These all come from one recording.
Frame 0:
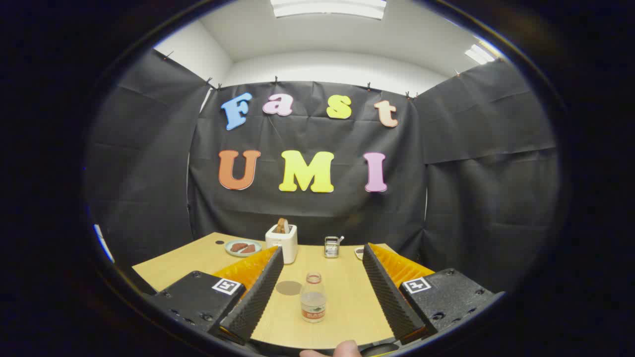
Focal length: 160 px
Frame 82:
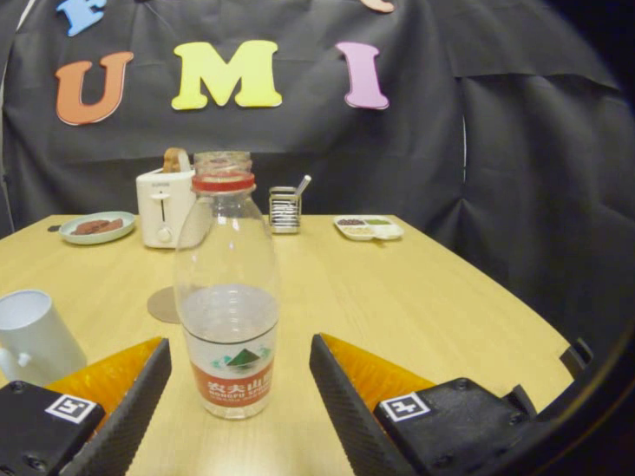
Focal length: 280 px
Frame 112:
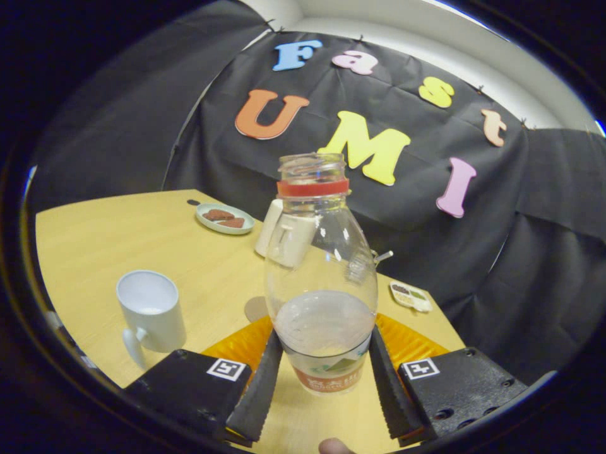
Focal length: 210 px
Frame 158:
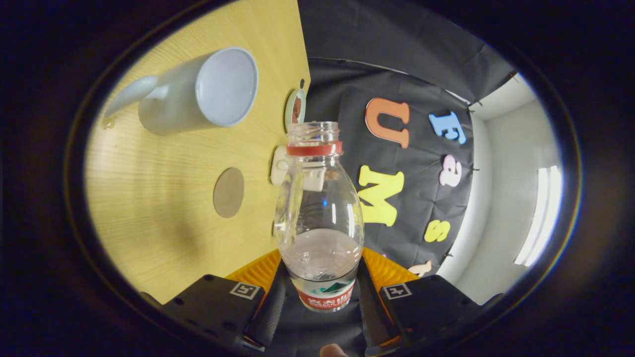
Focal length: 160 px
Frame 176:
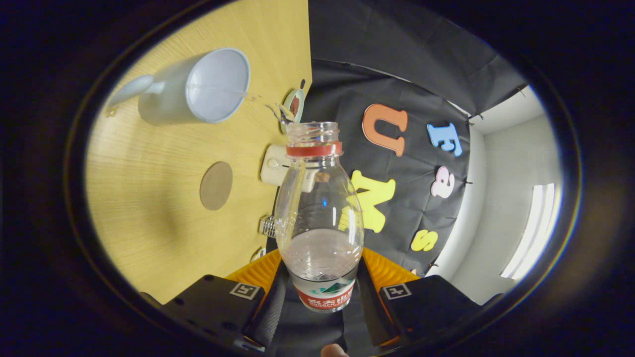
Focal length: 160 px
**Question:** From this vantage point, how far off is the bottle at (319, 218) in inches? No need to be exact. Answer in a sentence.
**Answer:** I'd say 3 inches.

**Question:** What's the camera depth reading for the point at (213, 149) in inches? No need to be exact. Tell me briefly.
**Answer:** About 9 inches.

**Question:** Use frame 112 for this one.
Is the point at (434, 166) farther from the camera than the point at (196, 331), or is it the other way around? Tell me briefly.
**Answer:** the point at (434, 166)

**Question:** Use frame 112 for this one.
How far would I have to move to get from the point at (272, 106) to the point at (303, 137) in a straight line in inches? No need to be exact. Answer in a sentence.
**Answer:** I get 11 inches.

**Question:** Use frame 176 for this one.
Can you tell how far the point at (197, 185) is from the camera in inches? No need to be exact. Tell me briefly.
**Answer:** Roughly 9 inches.

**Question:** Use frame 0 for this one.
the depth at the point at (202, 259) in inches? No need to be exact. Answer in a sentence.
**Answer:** It's roughly 21 inches from the lens.

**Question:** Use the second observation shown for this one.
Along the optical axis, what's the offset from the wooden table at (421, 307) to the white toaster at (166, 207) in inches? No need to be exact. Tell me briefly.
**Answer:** Estimated 5 inches.

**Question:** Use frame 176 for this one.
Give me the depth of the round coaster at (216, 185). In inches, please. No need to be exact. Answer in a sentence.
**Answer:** I'd say 11 inches.

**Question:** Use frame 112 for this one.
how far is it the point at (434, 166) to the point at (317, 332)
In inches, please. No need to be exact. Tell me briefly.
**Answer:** About 36 inches, straight-line.

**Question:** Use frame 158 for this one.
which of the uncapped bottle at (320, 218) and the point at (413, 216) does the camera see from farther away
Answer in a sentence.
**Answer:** The farther one is the point at (413, 216).

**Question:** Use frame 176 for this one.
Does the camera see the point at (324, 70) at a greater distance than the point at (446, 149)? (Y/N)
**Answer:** N

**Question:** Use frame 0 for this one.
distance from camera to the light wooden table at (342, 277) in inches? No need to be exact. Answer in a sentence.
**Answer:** It's about 21 inches away.

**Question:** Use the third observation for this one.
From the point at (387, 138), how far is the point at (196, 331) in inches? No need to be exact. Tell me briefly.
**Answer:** roughly 38 inches

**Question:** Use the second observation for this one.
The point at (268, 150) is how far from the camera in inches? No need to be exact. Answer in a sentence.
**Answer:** I'd say 32 inches.

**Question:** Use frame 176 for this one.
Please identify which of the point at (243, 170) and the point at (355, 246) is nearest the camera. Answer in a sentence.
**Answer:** That's the point at (355, 246).

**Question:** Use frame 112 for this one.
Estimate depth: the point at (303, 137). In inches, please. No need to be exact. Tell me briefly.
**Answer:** Roughly 32 inches from the viewpoint.

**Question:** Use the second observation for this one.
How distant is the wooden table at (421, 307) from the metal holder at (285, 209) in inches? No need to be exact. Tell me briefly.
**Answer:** Around 15 inches.

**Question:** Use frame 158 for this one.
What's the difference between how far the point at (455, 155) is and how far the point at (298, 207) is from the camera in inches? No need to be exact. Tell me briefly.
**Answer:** Close to 33 inches.

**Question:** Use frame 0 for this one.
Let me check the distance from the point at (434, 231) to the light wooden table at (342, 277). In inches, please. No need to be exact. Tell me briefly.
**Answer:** Roughly 31 inches.

